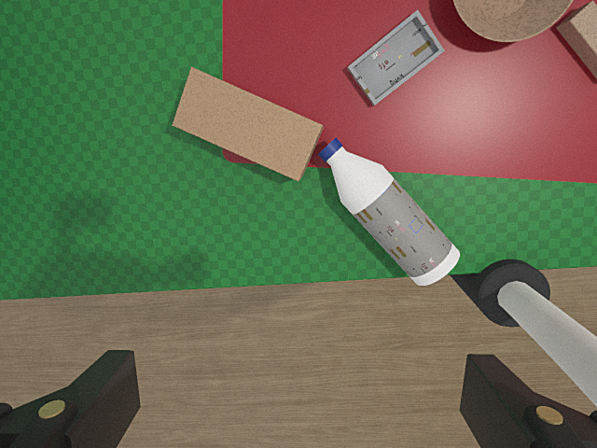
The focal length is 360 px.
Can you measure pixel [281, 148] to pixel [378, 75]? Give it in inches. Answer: 6.1 inches.
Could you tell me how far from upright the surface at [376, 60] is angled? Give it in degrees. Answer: 90°.
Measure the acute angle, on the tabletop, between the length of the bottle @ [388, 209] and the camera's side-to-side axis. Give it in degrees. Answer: 47°.
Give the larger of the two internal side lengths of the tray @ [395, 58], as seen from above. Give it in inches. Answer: 3.5 inches.
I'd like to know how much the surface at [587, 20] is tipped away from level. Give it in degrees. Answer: 0°.
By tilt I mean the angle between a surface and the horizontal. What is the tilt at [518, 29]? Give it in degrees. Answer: 47°.
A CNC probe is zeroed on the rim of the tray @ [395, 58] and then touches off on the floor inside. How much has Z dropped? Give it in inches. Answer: 0.4 inches.
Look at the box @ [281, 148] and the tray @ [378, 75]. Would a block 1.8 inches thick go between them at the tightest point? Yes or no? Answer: Yes.
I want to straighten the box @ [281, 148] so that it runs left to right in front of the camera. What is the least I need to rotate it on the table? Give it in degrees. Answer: 23°.
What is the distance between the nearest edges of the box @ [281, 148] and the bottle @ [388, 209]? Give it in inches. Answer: 0.3 inches.
